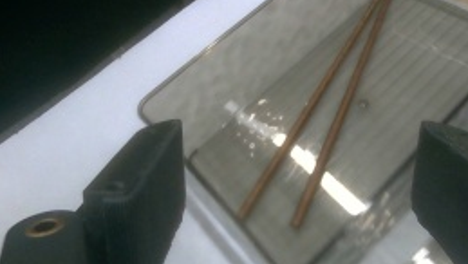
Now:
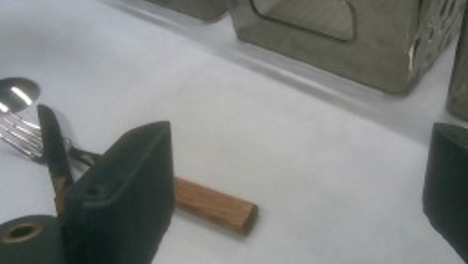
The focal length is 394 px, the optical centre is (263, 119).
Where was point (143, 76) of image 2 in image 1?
out of view
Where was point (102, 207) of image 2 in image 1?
on the gripper
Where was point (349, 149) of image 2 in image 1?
out of view
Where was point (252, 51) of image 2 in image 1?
out of view
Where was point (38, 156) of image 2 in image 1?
out of view
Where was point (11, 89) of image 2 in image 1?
out of view
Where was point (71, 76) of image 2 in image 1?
out of view
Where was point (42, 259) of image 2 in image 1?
on the gripper
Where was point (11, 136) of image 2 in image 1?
out of view
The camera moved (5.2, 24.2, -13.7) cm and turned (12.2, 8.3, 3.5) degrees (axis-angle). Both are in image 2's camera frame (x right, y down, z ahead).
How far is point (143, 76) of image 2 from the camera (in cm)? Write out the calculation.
Match in image 1: out of view, so can't triangulate
Depth by eye ~ 31.0 cm
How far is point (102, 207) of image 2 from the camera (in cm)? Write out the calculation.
Match in image 1: it moves with the camera, so can't triangulate
Depth by eye ~ 6.4 cm
